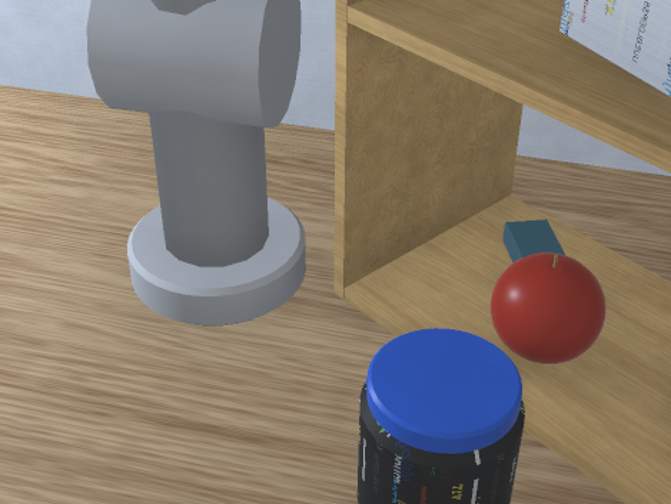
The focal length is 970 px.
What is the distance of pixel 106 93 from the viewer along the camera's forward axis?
2.025 ft

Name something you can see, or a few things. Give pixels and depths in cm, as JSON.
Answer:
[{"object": "jar", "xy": [438, 443], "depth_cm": 48.4}]

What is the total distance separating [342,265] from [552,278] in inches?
6.29

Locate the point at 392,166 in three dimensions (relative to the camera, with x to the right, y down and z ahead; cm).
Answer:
(4.1, -6.1, 68.8)

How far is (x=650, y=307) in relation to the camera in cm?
70.2

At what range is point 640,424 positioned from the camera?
61.1 cm

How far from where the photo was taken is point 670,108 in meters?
0.48

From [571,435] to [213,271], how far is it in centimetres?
27.1

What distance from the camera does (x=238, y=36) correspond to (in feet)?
1.89

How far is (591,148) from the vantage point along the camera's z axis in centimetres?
121.3

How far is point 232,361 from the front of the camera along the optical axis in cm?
66.9

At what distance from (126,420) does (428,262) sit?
0.846 feet

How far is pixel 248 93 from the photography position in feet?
1.94

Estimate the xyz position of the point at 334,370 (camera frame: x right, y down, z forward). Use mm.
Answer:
(-1, 81, 663)
